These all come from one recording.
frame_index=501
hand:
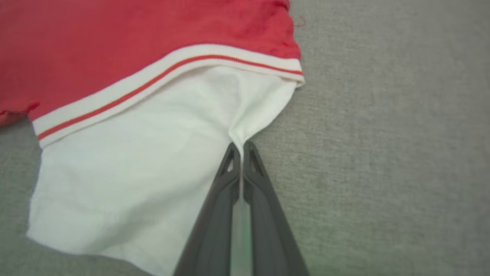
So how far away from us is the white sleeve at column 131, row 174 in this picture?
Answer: In this image, the depth of the white sleeve at column 131, row 174 is roughly 9.5 cm.
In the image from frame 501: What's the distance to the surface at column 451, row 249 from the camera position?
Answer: The surface at column 451, row 249 appears at a camera distance of 8.6 cm.
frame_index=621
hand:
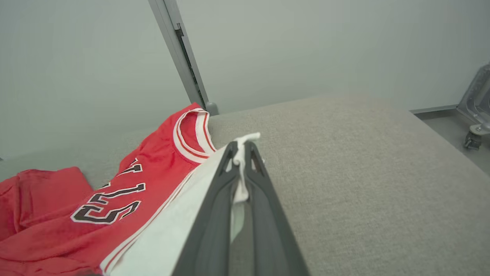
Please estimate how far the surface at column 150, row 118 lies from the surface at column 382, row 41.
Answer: Taking depth into account, the surface at column 150, row 118 and the surface at column 382, row 41 are 80.3 cm apart.
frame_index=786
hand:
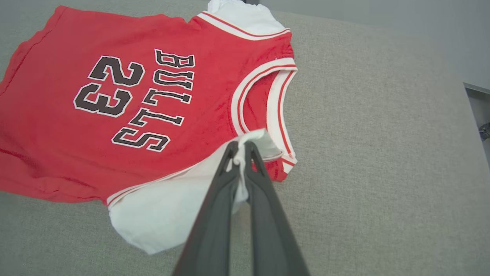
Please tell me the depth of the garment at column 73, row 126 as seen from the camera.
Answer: The estimated depth of the garment at column 73, row 126 from the camera is 23.5 cm.
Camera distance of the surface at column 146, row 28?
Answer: The camera is separated from the surface at column 146, row 28 by 29.6 cm.
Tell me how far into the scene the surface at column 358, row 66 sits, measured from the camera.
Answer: Relative to the camera, the surface at column 358, row 66 sits at a depth of 28.5 cm.
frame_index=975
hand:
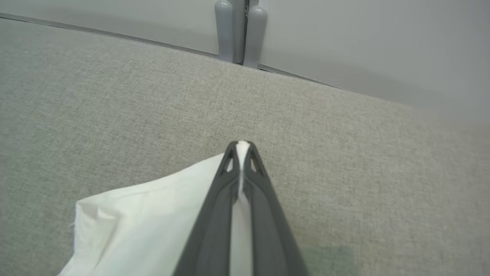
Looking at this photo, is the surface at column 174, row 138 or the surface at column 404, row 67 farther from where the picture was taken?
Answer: Of the surface at column 174, row 138 and the surface at column 404, row 67, the more distant from the viewpoint is the surface at column 404, row 67.
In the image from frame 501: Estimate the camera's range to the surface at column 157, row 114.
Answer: The range from the camera to the surface at column 157, row 114 is 10.6 cm.
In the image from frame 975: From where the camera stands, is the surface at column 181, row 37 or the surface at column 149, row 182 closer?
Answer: Between the surface at column 181, row 37 and the surface at column 149, row 182, the one more in the foreground is the surface at column 149, row 182.
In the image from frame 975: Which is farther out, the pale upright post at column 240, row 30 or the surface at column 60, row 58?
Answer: Of the pale upright post at column 240, row 30 and the surface at column 60, row 58, the one with the larger depth is the pale upright post at column 240, row 30.
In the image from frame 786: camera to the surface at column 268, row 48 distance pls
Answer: Measured from the camera, the surface at column 268, row 48 is 26.8 cm away.
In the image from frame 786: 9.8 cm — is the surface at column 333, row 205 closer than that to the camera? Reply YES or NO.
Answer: NO.
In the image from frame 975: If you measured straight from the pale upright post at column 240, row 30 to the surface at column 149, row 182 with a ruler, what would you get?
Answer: In the real scene, the pale upright post at column 240, row 30 and the surface at column 149, row 182 are separated by 41.2 cm, point to point.
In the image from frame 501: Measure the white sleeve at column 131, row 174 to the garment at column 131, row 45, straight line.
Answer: The white sleeve at column 131, row 174 and the garment at column 131, row 45 are 8.2 cm apart.
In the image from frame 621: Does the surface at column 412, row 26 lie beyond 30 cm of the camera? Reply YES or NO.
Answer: YES.
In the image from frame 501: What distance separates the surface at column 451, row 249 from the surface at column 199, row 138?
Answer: Straight-line distance, the surface at column 451, row 249 to the surface at column 199, row 138: 13.5 cm.
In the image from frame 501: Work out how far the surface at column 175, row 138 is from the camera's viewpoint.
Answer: Seen from the camera, the surface at column 175, row 138 lies at a depth of 10.2 cm.
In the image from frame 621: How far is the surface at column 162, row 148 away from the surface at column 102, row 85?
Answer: The surface at column 162, row 148 and the surface at column 102, row 85 sit about 49.8 cm from each other.
